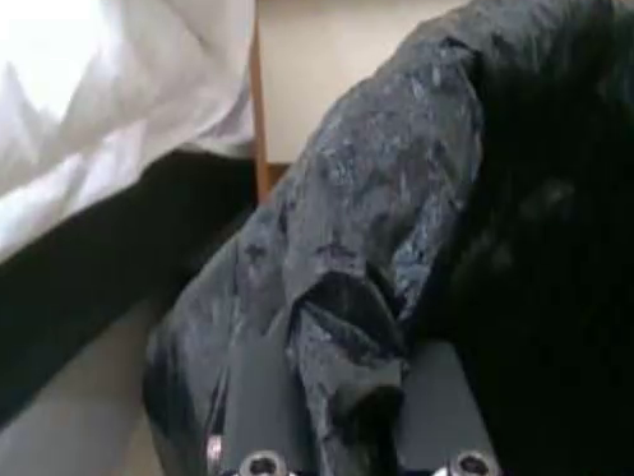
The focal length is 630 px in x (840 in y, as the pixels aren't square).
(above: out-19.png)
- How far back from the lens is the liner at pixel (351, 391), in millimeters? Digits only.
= 101
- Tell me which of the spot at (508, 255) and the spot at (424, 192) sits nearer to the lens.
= spot at (424, 192)
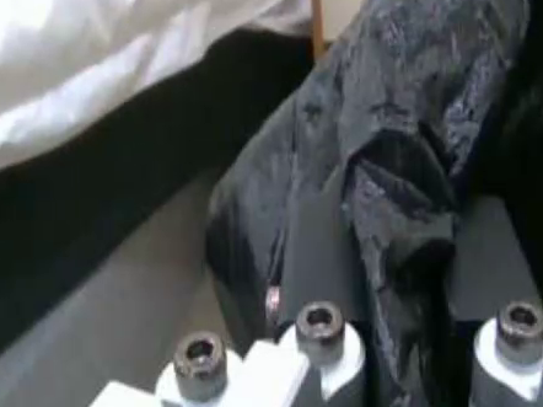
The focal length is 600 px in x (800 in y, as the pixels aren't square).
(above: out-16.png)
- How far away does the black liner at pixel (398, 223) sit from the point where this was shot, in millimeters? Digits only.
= 104
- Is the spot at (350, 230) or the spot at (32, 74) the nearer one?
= spot at (350, 230)
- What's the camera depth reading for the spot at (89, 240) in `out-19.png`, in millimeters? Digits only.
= 576
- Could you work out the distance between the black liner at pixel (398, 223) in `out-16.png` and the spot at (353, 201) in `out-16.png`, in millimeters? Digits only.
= 9
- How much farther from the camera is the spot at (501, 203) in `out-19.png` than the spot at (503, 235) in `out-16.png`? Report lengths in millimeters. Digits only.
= 51
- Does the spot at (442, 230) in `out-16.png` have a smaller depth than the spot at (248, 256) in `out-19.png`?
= yes
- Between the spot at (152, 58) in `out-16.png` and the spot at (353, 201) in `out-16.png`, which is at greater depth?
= spot at (152, 58) in `out-16.png`
